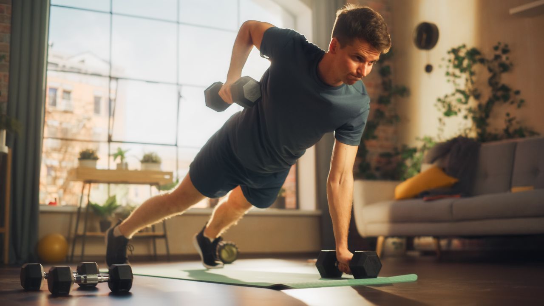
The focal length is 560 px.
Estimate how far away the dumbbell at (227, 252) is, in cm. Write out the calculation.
Edge pixels: (227, 241), (227, 264)
Real size ~ 13.8 cm
Size in the image = 264 - 241 = 23 px
Depth = focal length * real size / size in the image = 560 * 13.8 / 23 = 336.0 cm
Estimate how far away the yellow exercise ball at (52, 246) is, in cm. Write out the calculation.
Edge pixels: (37, 248), (68, 248)
Real size ~ 23.6 cm
Size in the image = 68 - 37 = 31 px
Depth = focal length * real size / size in the image = 560 * 23.6 / 31 = 426.3 cm
